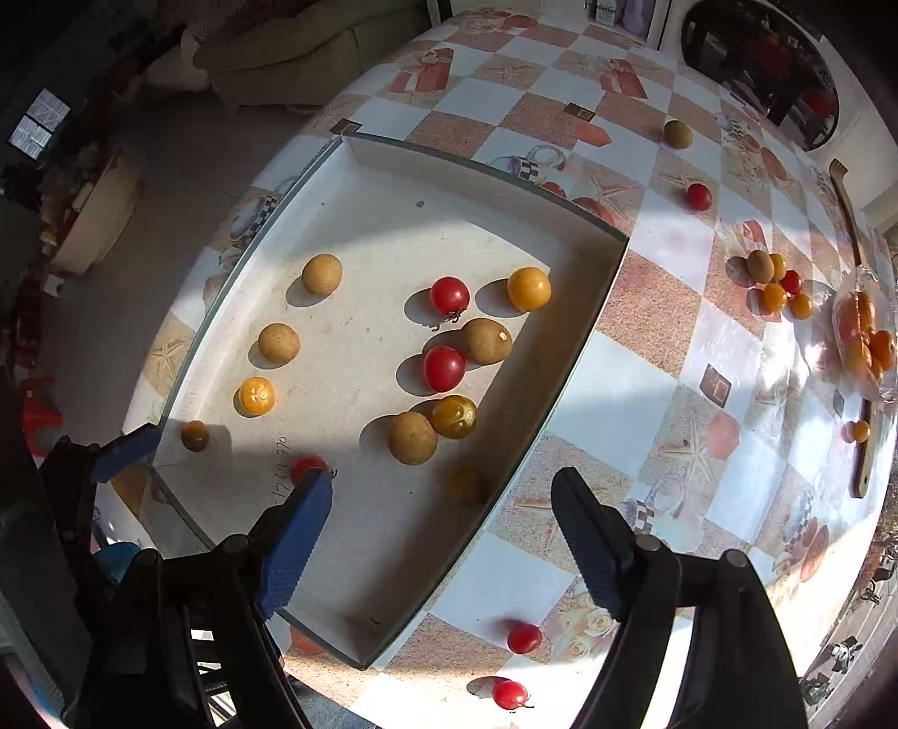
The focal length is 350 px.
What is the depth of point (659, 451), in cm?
17.3
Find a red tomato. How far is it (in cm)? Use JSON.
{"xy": [444, 365], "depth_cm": 17.6}
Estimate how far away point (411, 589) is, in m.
0.18
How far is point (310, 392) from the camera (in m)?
0.20
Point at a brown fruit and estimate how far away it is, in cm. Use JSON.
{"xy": [488, 340], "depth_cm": 17.0}
